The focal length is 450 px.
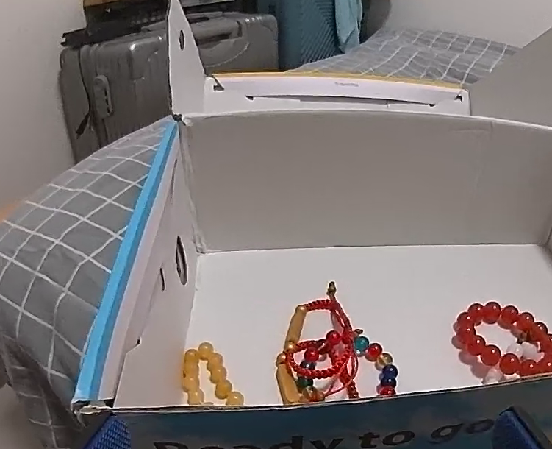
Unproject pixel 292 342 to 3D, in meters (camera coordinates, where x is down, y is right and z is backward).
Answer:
(0.074, 0.010, -0.278)

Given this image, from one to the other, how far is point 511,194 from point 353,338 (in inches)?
7.85

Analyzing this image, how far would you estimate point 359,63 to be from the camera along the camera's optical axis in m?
1.03

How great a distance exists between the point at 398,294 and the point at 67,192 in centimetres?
36.7

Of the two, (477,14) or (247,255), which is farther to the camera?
(477,14)

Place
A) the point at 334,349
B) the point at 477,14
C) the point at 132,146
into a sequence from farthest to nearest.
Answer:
the point at 477,14
the point at 132,146
the point at 334,349

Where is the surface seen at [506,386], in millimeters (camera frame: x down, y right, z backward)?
(52, 76, -128)

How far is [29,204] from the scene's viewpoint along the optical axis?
0.47 meters

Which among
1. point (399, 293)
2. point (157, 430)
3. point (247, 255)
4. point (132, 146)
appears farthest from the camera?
point (132, 146)

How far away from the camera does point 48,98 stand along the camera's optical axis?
2.832 ft

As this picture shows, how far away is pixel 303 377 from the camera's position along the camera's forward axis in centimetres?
25.8

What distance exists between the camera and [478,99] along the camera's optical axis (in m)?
0.54

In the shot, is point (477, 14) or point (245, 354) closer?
point (245, 354)

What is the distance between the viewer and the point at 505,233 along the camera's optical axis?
1.236 feet

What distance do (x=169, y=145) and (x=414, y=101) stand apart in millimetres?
383

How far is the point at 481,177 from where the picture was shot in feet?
1.14

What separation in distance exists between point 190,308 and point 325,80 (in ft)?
1.16

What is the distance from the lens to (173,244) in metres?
0.29

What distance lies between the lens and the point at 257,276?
34.9 centimetres

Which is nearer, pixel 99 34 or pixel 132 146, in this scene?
pixel 132 146

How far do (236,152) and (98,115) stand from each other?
0.59 meters

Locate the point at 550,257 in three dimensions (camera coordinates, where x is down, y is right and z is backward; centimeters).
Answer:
(2.4, 25.6, -36.7)

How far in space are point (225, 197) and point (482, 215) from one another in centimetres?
21.9
